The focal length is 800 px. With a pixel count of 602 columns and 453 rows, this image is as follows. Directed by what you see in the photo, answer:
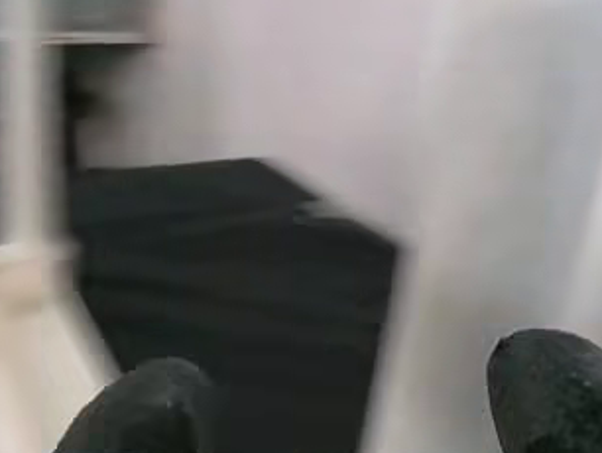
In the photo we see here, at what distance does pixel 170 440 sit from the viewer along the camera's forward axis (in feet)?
0.252

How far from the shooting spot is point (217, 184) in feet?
2.834

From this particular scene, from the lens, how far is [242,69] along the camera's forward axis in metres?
0.848

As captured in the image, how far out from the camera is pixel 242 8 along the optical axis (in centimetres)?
83.6

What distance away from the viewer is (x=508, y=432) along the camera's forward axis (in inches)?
3.48

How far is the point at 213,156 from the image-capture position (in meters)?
0.904

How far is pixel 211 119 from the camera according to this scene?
2.940 feet

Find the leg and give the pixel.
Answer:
(24, 75)
